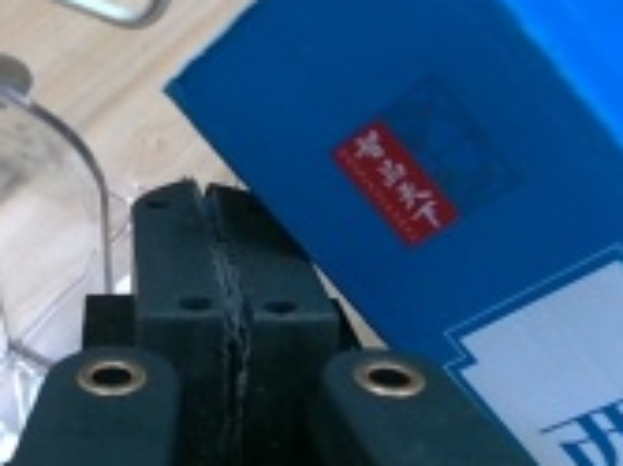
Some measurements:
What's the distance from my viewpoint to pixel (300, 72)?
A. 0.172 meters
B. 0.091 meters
B. 0.091 meters
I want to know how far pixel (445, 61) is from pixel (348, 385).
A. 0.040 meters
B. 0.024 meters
A. 0.040 meters
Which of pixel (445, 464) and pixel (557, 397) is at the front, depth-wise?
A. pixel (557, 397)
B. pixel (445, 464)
B. pixel (445, 464)
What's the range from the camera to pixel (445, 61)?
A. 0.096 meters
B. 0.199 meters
A. 0.096 meters
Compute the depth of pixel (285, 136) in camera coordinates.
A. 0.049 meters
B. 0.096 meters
B. 0.096 meters
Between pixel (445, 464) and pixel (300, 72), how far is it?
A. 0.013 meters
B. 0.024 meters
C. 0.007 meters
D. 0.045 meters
D. 0.045 meters
